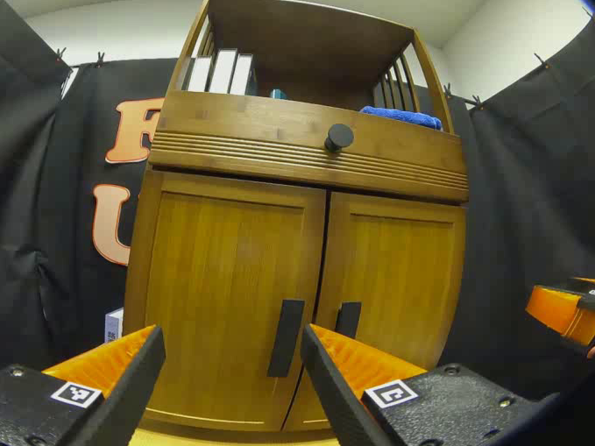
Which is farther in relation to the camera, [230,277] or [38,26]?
[38,26]

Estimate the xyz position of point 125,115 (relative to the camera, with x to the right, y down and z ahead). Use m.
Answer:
(-0.636, -0.459, 0.838)

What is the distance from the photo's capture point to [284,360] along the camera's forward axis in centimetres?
36.5

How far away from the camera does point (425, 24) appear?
157.2 cm

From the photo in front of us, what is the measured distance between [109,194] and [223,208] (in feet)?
2.33

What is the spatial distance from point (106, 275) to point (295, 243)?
0.83 m

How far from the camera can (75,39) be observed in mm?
1093

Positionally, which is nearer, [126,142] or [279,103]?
[279,103]

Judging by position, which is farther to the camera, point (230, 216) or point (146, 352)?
point (230, 216)

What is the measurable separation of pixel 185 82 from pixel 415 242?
0.57 meters

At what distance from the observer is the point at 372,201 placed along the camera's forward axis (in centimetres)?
42.9

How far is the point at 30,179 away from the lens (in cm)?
65.5

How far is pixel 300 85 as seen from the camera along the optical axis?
841 millimetres

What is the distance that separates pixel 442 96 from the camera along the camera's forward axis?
0.51m

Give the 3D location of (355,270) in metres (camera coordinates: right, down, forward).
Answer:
(0.090, 0.082, 0.418)

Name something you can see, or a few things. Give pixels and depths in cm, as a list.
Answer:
- wooden shoe cabinet (290, 161): 40.6 cm
- round black knob (339, 137): 38.6 cm
- black vertical handle (286, 338): 37.0 cm
- blue cloth (402, 116): 48.4 cm

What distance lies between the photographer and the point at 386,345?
421 mm

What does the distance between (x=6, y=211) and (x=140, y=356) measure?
3.279 feet
